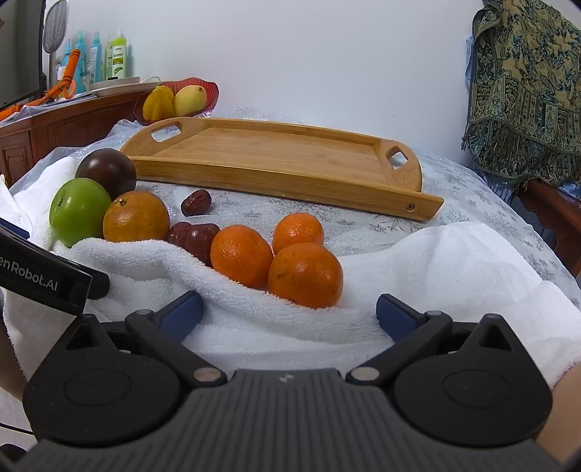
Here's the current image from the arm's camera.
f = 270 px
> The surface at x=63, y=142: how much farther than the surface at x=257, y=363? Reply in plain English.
Around 28.5 centimeters deeper.
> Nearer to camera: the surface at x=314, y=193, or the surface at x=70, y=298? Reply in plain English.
The surface at x=70, y=298 is nearer the lens.
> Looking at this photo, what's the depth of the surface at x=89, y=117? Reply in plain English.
It's about 45.2 centimeters away.
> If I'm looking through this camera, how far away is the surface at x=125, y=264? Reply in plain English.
15.1 centimeters or so.
